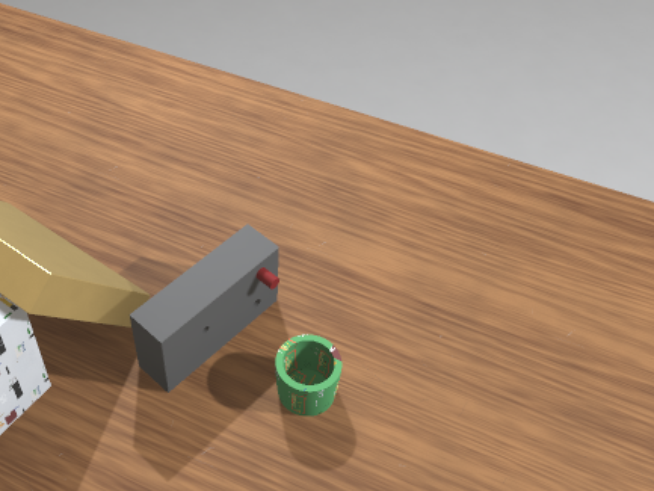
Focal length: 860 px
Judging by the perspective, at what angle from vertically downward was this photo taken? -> 40°
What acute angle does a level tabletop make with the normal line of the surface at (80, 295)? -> 0°
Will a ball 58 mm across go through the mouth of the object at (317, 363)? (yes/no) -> no
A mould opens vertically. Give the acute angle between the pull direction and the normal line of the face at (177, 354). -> 90°
